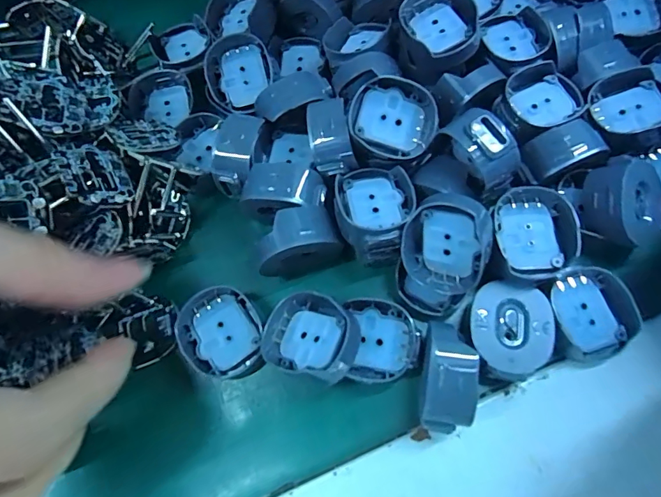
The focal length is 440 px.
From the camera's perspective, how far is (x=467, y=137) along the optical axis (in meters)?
0.122

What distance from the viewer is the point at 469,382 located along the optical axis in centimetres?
11.6

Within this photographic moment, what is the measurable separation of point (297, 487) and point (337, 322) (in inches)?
2.01

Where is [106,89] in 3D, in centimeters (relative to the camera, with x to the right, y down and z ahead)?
(-8.1, -5.8, 16.1)

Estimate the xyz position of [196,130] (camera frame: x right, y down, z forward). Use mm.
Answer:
(-52, -46, 171)

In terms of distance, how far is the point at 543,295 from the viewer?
0.132 m

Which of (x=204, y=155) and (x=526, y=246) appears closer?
(x=526, y=246)

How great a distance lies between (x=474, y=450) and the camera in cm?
13.5

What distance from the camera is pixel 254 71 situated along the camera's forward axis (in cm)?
16.3

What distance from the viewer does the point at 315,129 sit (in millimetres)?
144

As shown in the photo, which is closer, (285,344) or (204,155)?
(285,344)

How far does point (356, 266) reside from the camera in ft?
0.513

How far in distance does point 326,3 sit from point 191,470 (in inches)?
6.68

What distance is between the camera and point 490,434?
0.136m

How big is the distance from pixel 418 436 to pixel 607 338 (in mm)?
66

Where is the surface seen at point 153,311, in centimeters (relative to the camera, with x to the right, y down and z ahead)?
(-6.0, 2.1, 15.6)

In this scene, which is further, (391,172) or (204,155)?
(204,155)

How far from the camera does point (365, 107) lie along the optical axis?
13.9 centimetres

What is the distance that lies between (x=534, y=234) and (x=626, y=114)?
0.195 ft
